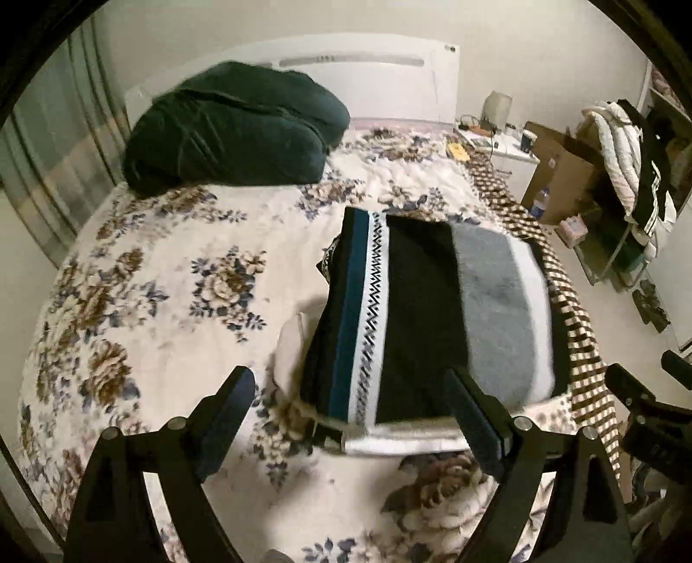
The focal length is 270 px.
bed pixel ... (143, 282)
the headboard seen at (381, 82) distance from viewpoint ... 96.8 cm
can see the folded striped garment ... Yes
